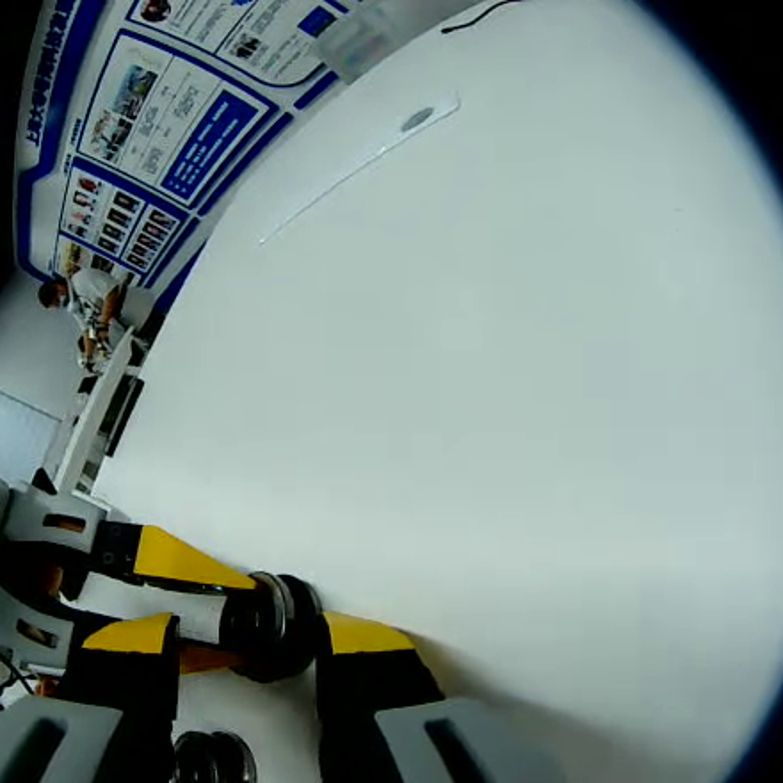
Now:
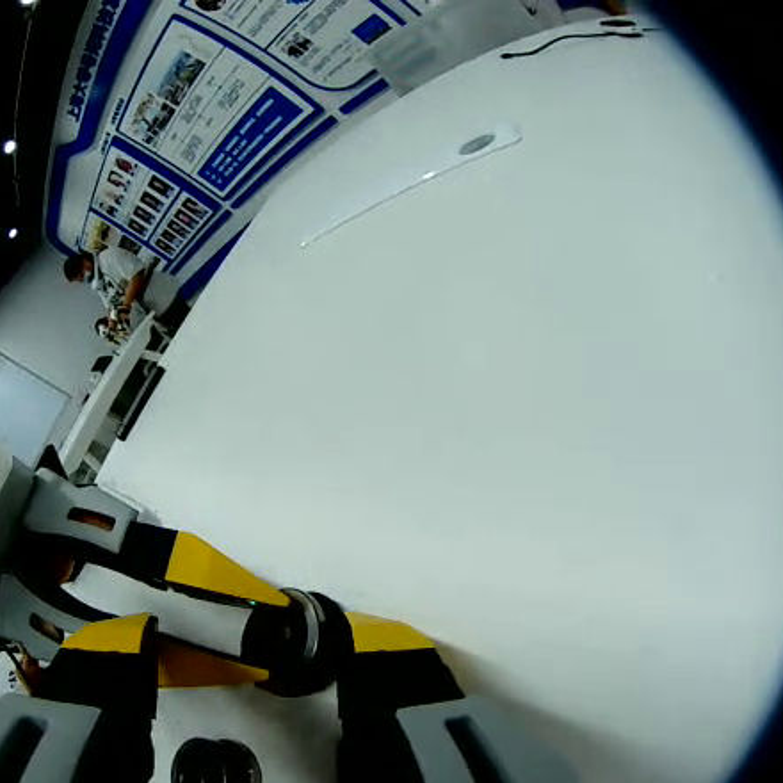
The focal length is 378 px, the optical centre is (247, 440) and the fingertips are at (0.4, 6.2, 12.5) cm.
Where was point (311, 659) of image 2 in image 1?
[281, 640]
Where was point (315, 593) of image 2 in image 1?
[284, 575]
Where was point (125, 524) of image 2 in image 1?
[95, 524]
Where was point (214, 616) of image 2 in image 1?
[192, 607]
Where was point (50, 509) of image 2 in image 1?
[27, 518]
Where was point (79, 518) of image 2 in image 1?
[53, 524]
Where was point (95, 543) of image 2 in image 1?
[70, 546]
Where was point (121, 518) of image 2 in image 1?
[91, 519]
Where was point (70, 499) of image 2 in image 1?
[45, 506]
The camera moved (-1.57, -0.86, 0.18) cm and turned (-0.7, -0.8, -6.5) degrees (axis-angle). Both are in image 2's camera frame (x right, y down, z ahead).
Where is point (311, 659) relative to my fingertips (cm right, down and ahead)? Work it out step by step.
Same point in image 1: (281, 640)
Lens distortion: too large to triangulate
Depth by eye: about 11.1 cm
Right of the camera: about 2.2 cm
Down from the camera: about 7.4 cm
Offset = (right, down, depth) - fingertips = (2.2, 7.4, 11.1) - (0.4, 6.2, 12.5) = (1.8, 1.2, -1.4) cm
Is that point where the fingertips would close? maybe
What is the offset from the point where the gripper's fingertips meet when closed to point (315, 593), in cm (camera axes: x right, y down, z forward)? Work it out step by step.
Same point in image 1: (284, 575)
Lens distortion: too large to triangulate
Depth by eye: about 13.9 cm
Right of the camera: about 2.7 cm
Down from the camera: about 6.1 cm
Offset = (right, down, depth) - fingertips = (2.7, 6.1, 13.9) - (0.4, 6.2, 12.5) = (2.3, -0.1, 1.4) cm
Is that point where the fingertips would close? maybe
